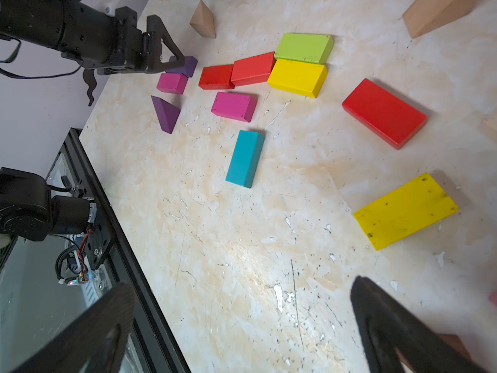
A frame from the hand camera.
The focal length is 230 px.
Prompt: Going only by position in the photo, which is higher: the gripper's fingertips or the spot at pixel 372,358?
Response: In the photo, the gripper's fingertips appear higher than the spot at pixel 372,358.

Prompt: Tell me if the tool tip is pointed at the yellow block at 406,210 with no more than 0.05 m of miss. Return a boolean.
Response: false

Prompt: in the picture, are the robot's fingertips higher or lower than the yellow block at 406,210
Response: In the picture, the robot's fingertips appear lower than the yellow block at 406,210.

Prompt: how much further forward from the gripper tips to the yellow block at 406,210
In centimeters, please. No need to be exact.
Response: The gripper's remaining advance to be level with the yellow block at 406,210 is 8 cm.

